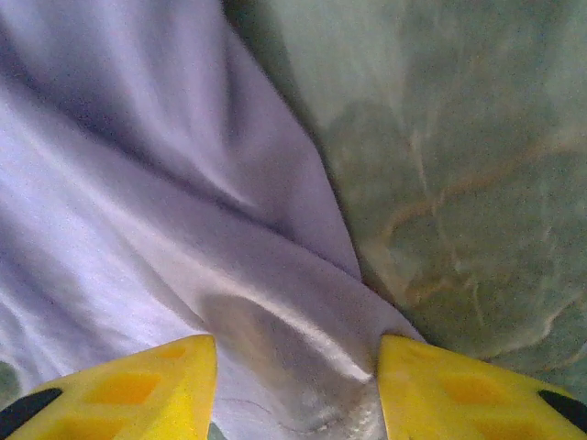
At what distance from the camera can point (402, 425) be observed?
75 mm

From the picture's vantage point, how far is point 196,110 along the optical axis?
7.2 cm

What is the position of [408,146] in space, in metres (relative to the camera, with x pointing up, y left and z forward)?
(0.013, -0.021, 0.067)

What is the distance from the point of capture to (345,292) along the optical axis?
8.4 centimetres

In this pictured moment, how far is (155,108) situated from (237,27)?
24 mm

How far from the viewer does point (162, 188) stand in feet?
0.264

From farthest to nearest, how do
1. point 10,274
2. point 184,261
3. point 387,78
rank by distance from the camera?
point 10,274, point 184,261, point 387,78

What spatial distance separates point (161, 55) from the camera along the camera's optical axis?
69 mm

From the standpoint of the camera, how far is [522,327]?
0.077m

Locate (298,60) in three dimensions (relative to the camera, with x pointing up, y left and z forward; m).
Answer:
(0.030, 0.000, 0.067)

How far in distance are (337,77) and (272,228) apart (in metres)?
0.034

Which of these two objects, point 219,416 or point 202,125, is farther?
point 219,416

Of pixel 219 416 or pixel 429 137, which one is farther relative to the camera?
pixel 219 416

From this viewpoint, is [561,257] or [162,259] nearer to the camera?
[561,257]

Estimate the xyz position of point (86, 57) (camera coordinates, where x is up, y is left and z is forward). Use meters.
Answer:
(0.034, 0.045, 0.075)

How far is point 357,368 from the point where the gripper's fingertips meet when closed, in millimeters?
16

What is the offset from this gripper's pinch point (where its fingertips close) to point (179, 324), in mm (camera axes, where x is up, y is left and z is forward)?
(5, 33, 7)

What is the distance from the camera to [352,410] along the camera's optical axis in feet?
0.311

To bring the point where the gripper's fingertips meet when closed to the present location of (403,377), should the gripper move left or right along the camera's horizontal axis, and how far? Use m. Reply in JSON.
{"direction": "right", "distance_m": 0.021}

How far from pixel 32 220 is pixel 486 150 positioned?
0.116 m

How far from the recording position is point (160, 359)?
0.247 feet

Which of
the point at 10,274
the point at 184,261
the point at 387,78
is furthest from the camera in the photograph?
the point at 10,274

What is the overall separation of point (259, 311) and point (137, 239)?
3.5 cm

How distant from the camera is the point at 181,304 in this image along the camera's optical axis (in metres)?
0.096

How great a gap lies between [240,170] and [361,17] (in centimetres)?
3.6

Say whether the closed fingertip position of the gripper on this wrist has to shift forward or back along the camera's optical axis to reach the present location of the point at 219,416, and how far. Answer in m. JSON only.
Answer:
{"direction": "forward", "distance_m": 0.025}
